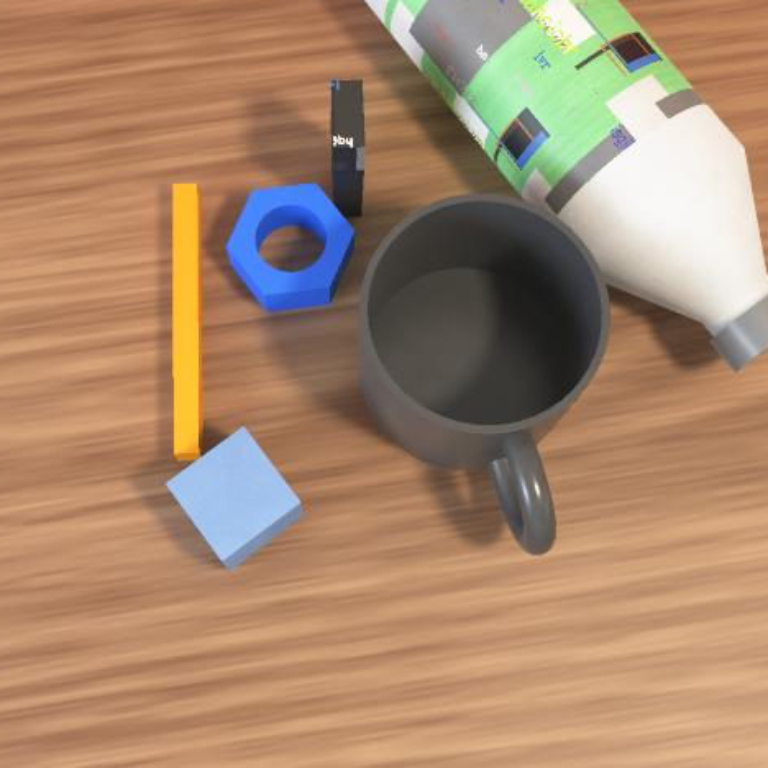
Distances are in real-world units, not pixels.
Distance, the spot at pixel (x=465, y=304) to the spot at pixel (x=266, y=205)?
Roughly 7.8 cm.
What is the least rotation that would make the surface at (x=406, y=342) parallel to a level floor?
Roughly 0 degrees.
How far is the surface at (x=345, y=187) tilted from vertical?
Roughly 0 degrees.
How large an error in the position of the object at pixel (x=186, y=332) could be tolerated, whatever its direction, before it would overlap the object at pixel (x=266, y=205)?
Roughly 1.1 cm.
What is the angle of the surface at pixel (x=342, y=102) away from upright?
Roughly 88 degrees.
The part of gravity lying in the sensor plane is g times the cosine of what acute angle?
Roughly 76 degrees.
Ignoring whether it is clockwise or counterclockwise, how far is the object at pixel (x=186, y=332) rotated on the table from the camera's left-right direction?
Roughly 87 degrees.
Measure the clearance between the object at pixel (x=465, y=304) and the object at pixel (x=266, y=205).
Roughly 1.4 cm.
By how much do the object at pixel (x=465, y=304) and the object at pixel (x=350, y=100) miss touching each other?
Roughly 2.8 cm.
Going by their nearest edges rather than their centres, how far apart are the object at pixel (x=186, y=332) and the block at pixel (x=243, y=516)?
Roughly 0.5 cm.
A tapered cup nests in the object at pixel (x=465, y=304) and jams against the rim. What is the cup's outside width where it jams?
Roughly 7.1 cm.
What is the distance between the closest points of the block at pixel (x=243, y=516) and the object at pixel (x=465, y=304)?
Roughly 3.9 cm.
